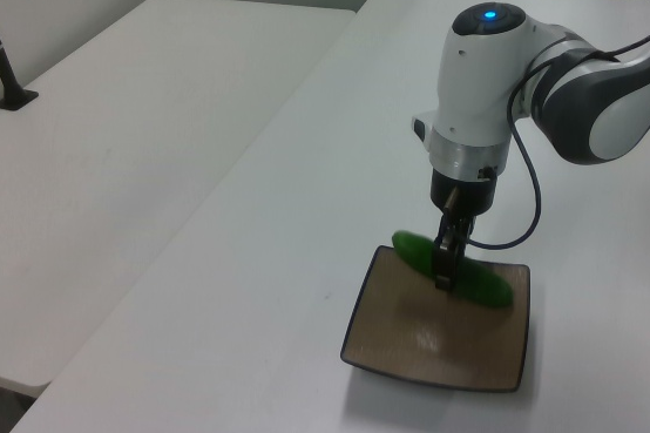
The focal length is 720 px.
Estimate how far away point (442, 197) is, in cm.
81.7
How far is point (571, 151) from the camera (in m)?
0.70
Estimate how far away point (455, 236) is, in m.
0.83
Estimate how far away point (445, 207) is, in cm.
82.0
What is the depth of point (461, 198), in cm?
80.5
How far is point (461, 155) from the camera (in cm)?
76.5
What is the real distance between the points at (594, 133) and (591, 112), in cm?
2.0
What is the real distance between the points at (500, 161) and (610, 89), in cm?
15.1
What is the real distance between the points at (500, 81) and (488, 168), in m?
0.10
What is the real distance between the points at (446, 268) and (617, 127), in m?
0.27
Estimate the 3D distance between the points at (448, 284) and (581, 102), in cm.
31.6
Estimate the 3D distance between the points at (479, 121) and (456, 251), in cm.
19.0
